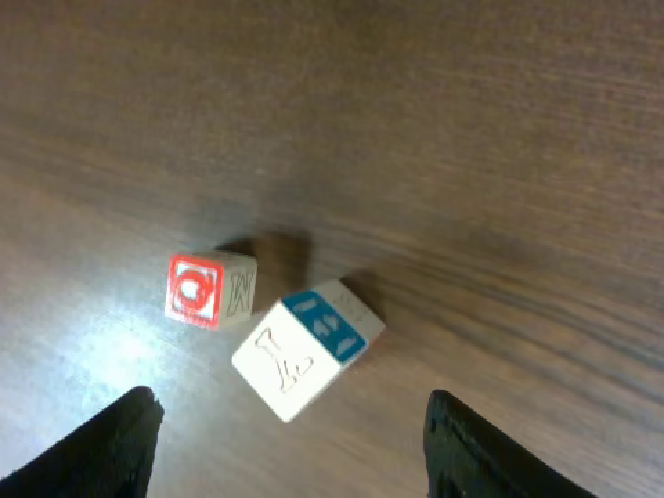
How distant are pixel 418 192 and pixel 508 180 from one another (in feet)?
0.111

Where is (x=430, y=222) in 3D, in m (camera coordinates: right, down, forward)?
(0.040, -0.011, 0.190)

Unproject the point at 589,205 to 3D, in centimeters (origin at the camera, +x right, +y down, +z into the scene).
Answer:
(9.2, -1.6, 17.0)

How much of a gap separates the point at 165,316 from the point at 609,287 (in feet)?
0.676

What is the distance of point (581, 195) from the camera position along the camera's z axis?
17.1cm

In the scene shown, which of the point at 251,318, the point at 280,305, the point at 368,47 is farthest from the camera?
the point at 251,318

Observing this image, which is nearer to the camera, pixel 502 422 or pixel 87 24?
pixel 502 422

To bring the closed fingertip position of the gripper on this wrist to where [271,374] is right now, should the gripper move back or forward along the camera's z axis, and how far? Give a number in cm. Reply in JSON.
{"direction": "forward", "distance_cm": 5.7}

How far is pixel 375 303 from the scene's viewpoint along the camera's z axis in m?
0.200

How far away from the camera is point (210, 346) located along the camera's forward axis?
232 millimetres

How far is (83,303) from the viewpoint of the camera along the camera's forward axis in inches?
10.41

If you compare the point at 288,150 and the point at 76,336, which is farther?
the point at 76,336

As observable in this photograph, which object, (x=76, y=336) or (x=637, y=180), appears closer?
(x=637, y=180)

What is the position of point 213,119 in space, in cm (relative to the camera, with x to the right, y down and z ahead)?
(-6.0, -6.6, 22.4)

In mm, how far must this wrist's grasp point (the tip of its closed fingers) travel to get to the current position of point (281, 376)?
56

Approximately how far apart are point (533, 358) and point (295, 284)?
0.103 m

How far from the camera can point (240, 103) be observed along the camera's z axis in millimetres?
218

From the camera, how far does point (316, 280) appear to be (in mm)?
209

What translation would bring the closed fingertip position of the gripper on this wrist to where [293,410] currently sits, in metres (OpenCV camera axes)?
(-0.003, 0.019, 0.055)

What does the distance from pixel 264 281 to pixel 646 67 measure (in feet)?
0.556

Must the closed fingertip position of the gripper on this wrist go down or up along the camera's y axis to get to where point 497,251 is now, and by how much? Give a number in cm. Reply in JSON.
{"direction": "up", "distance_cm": 3.4}

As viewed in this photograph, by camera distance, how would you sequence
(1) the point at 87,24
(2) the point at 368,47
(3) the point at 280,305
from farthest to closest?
(1) the point at 87,24, (2) the point at 368,47, (3) the point at 280,305

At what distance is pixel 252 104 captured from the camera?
0.216 meters

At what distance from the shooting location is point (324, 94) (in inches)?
7.97

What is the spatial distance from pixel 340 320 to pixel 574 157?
0.104m

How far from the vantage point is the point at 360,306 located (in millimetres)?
194

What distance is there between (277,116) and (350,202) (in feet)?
0.181
